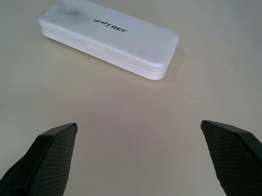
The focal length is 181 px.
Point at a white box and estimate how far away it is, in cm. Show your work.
Pixel: (108, 37)
Edges: (46, 9), (171, 59)
Size in the image = √((171 − 46)² + (59 − 9)²) = 135 px
Physical size ≈ 17.9 cm
Distance = focal length × physical size ÷ size in the image = 181 × 17.9 ÷ 135 = 24.0 cm
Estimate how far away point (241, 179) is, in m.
0.068
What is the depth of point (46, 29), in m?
0.231
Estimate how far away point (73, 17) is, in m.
0.235
